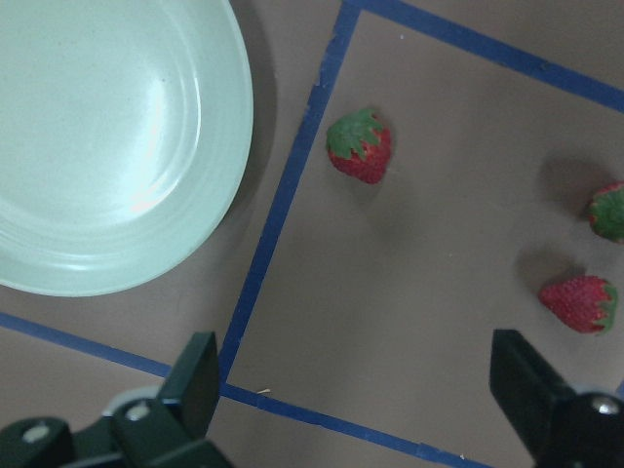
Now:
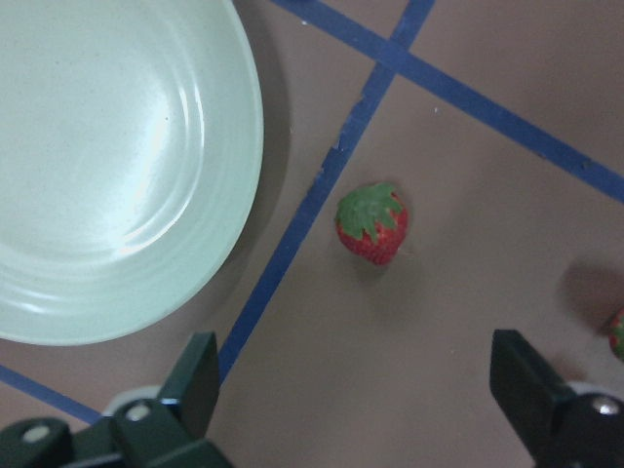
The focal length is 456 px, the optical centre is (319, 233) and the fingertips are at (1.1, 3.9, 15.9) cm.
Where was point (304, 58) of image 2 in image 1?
[278, 7]
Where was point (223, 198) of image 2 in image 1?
[225, 143]
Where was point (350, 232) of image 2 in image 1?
[340, 154]
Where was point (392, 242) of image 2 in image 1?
[379, 158]
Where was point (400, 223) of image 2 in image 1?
[383, 140]
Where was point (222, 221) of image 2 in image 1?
[227, 165]
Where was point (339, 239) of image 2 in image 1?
[332, 164]
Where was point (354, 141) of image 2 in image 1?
[333, 77]
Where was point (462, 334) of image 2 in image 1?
[455, 238]
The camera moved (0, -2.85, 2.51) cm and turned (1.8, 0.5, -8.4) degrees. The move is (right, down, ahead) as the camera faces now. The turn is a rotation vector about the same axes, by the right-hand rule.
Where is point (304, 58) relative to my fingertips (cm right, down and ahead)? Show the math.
In image 1: (278, 7)
Lens distortion: small
With the camera's turn undone = (278, 7) rotated by (-1.8, -0.5, 8.4) degrees = (307, 21)
Shift in y = 21 - 58 = -37 px
Pixels from centre = 21 - 233 = -212 px
Depth = (focal length * move down - pixels from centre * move ahead) / shift = (456 * (-2.85) - (-212) * 2.51) / (-37) = (-1299.6 - (-532.12)) / (-37) = -767.48 / (-37) = 20.7 cm
Right of the camera = (x - centre x) * depth / focal length = (304 - 319) * 20.7 / 456 = -0.7 cm
Down from the camera = (y - centre y) * depth / focal length = (58 - 233) * 20.7 / 456 = -7.9 cm
From the fingertips = (right, down, depth) - fingertips = (-0.7, -7.9, 20.7) - (1.1, 3.9, 15.9) = (-1.8, -11.8, 4.8) cm
Would closing now pinch that exact spot? no
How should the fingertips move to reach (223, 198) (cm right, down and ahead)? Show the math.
In image 1: (225, 143)
Lens distortion: small
With the camera's turn undone = (225, 143) rotated by (-1.8, -0.5, 8.4) degrees = (235, 145)
Shift in y = 145 - 198 = -53 px
Pixels from centre = 145 - 233 = -88 px
Depth = (focal length * move down - pixels from centre * move ahead) / shift = (456 * (-2.85) - (-88) * 2.51) / (-53) = (-1299.6 - (-220.88)) / (-53) = -1078.72 / (-53) = 20.4 cm
Right of the camera = (x - centre x) * depth / focal length = (223 - 319) * 20.4 / 456 = -4.3 cm
Down from the camera = (y - centre y) * depth / focal length = (198 - 233) * 20.4 / 456 = -1.6 cm
From the fingertips = (right, down, depth) - fingertips = (-4.3, -1.6, 20.4) - (1.1, 3.9, 15.9) = (-5.4, -5.5, 4.5) cm
Would closing now pinch that exact spot? no
